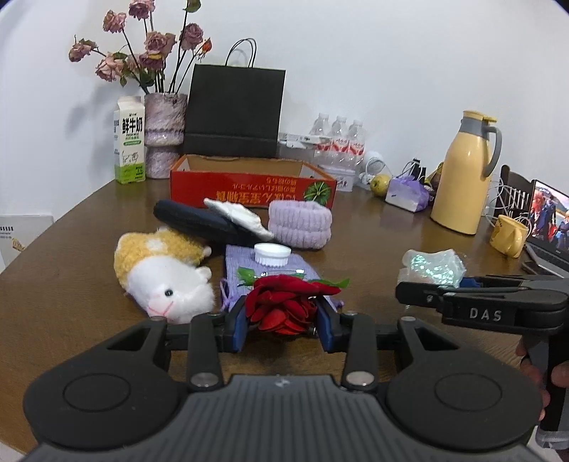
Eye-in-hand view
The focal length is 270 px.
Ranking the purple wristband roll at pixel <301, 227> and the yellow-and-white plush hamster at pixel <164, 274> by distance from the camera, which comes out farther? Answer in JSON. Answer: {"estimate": "purple wristband roll"}
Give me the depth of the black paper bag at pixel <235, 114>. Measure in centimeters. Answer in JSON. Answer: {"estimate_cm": 64.2}
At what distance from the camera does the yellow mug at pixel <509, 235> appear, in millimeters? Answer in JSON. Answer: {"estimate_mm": 452}
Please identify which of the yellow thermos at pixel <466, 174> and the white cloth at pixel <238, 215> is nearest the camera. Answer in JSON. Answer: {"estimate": "white cloth"}
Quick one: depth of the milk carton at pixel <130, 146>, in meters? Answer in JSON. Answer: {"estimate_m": 0.573}
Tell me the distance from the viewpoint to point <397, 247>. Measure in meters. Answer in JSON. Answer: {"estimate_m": 0.426}
